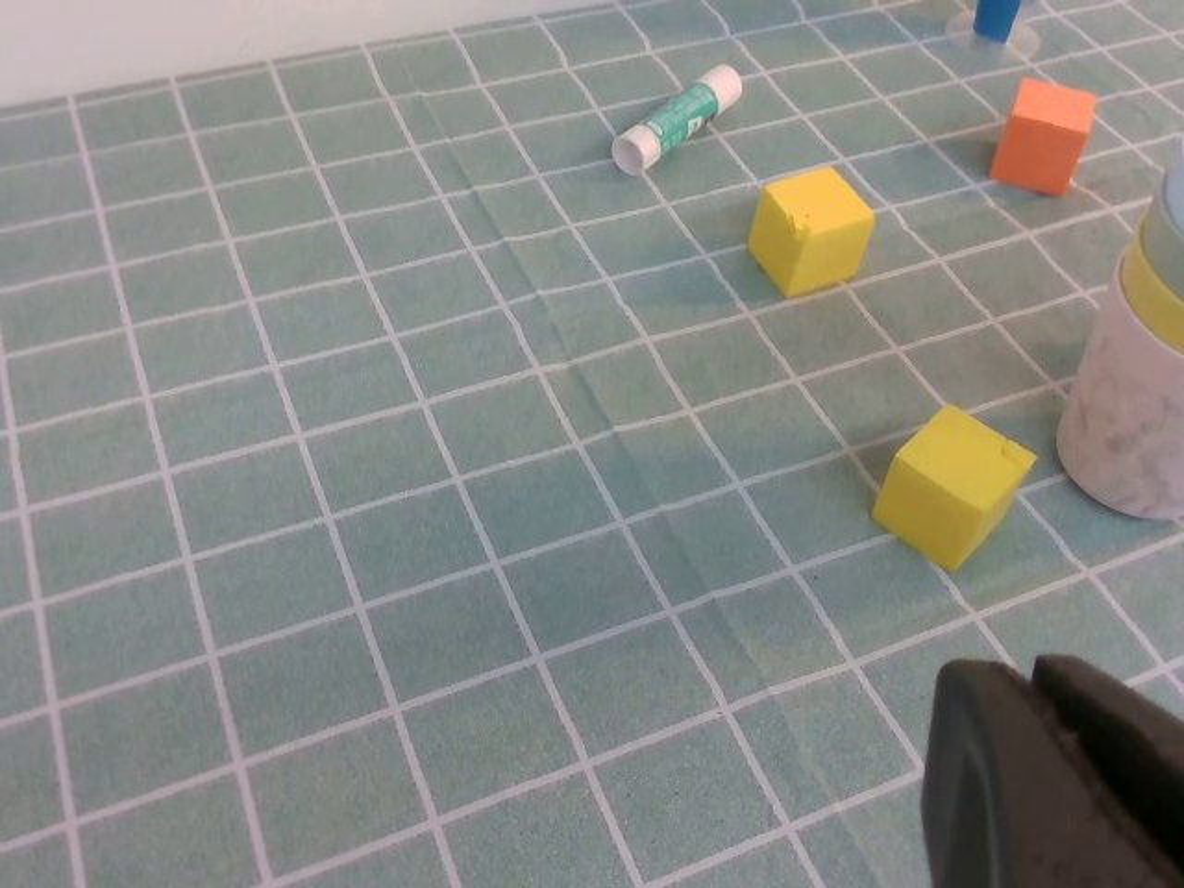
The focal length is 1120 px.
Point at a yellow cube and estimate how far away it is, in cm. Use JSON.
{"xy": [951, 481], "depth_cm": 37.5}
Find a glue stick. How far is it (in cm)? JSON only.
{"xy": [713, 93], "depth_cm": 54.8}
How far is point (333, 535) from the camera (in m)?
0.39
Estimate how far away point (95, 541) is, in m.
0.38
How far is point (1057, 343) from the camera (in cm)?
47.2
